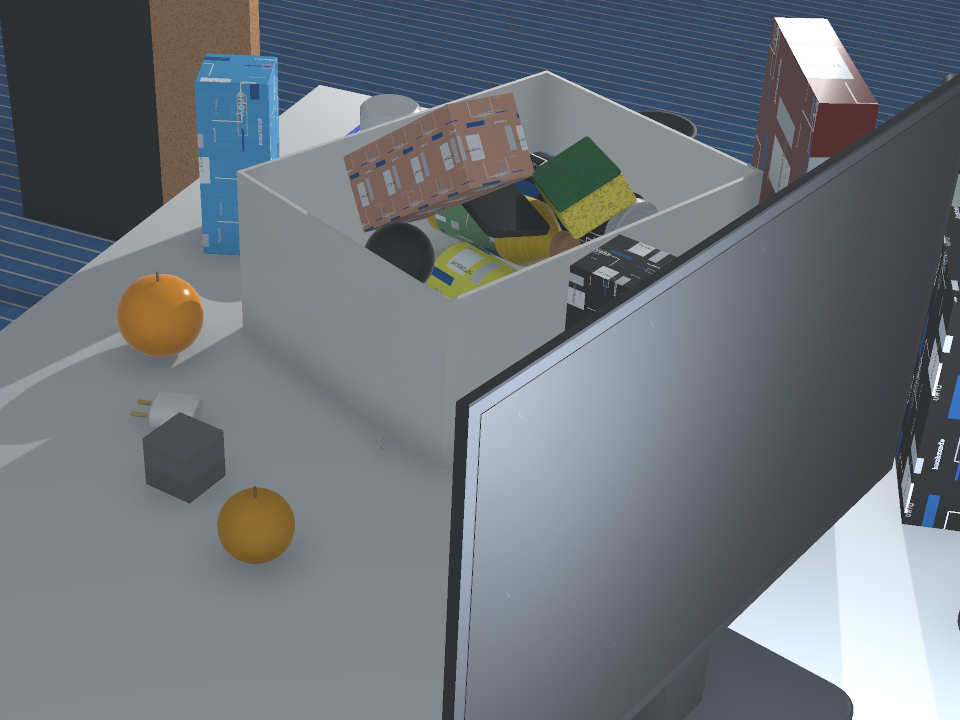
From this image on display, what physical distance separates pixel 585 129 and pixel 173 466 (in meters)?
0.616

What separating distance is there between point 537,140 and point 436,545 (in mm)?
597

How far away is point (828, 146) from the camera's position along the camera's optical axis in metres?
1.440

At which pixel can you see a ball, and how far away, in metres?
(404, 249), 1.492 metres

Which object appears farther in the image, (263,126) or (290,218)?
(263,126)

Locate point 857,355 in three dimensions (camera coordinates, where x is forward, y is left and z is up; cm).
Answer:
(114.7, -26.4, 0.3)

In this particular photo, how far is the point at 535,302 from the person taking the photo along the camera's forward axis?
1.417m

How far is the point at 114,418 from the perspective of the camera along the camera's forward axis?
4.839 feet

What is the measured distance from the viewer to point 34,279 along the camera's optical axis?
3.298 m

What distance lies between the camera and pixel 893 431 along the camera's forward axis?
127.9cm

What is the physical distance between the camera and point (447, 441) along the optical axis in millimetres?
1419

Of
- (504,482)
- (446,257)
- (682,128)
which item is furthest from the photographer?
(682,128)

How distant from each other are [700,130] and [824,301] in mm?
3040

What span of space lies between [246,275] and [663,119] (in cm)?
53.2

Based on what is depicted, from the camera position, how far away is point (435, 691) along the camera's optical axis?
3.953ft

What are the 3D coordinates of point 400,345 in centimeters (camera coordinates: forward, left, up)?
(141.4, 6.9, 1.3)

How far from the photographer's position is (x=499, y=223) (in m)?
1.530

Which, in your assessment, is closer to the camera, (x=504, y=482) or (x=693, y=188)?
(x=504, y=482)
